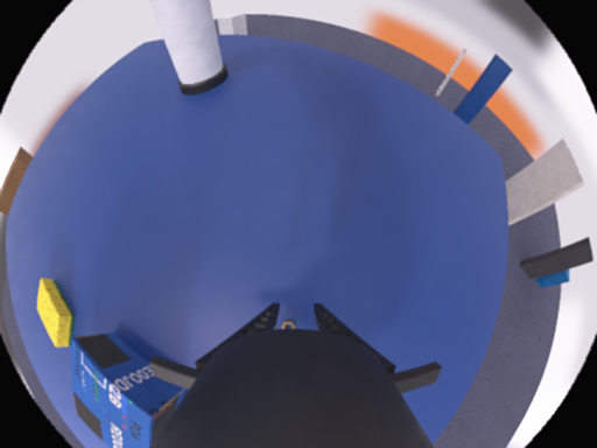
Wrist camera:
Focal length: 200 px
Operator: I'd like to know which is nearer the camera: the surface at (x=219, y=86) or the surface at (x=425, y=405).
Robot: the surface at (x=425, y=405)
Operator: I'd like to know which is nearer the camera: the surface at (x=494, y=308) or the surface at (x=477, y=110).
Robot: the surface at (x=494, y=308)
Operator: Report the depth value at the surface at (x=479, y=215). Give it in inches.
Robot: 8.0 inches
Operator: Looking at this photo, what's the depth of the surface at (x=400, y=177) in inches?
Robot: 8.2 inches
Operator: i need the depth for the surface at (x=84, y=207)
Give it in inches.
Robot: 6.8 inches
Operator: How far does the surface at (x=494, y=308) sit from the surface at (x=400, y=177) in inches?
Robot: 9.4 inches
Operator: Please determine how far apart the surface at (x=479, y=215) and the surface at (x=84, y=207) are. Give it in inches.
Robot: 23.3 inches
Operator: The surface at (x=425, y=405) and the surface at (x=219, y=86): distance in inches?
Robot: 20.7 inches
